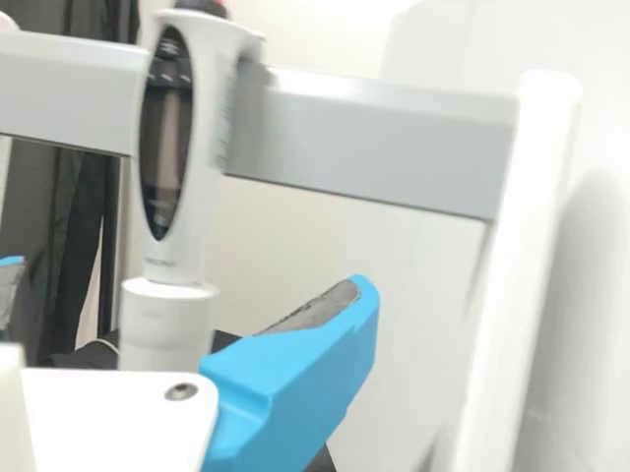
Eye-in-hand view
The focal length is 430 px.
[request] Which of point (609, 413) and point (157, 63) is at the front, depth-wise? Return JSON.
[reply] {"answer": "point (157, 63)"}
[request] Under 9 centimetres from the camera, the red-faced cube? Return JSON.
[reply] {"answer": null}
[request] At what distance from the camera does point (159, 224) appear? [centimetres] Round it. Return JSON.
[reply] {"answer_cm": 16}
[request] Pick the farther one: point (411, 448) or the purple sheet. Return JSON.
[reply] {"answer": null}
